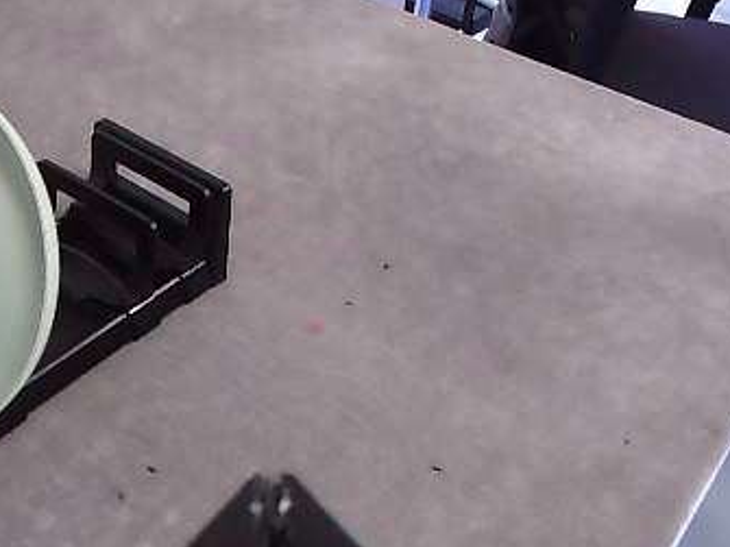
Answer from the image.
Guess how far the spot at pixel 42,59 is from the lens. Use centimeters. 87.8 centimeters.
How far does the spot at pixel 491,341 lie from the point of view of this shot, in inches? 26.5 inches.
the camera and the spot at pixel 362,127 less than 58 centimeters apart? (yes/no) No.
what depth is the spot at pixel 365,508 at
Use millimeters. 549 millimeters.
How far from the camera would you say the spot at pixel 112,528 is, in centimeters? 51.3 centimeters.
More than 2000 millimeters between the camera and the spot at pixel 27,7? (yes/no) No.
